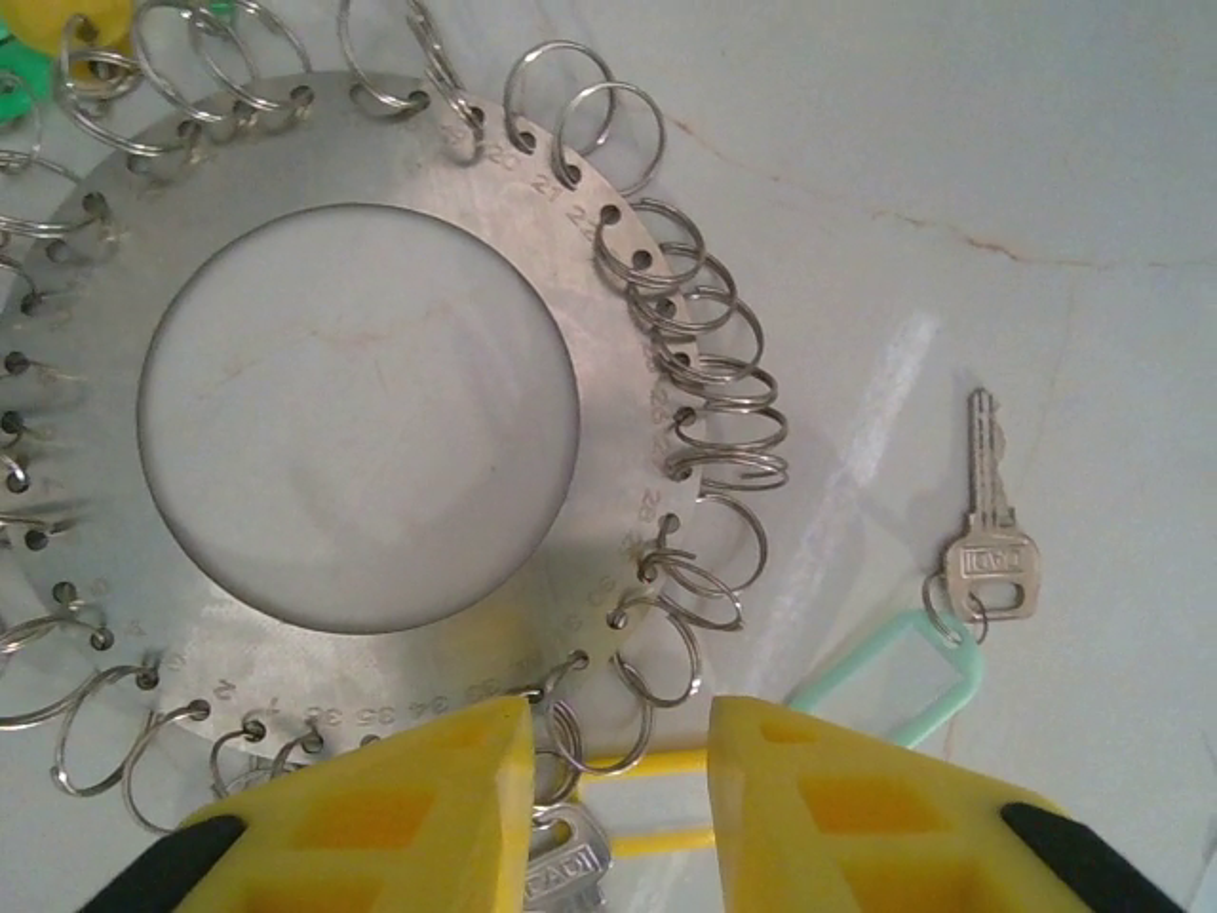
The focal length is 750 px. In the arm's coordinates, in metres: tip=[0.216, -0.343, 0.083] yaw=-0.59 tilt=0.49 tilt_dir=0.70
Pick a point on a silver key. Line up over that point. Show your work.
Silver key: at (995, 552)
Going straight down, the gripper lands at: (577, 629)
Error right in the picture ≈ 0.096 m
Error up in the picture ≈ 0.014 m
Picture right, in the arm's axes = (cos(yaw), sin(yaw)) = (cos(-0.59), sin(-0.59)) = (0.831, -0.556)
Picture up, in the arm's axes = (-sin(yaw), cos(yaw)) = (0.556, 0.831)
Move = error right × picture right + error up × picture up = 0.096 × (0.831, -0.556) + 0.014 × (0.556, 0.831) = (0.088, -0.042) m
Goal = tip + move = (0.216, -0.343) + (0.088, -0.042) = (0.304, -0.385) m
Distance to move = √(0.088² + (-0.042)²) = 0.098 m
Lined up to begin with (within 0.02 m)? 0.098 ≥ 0.02, so no
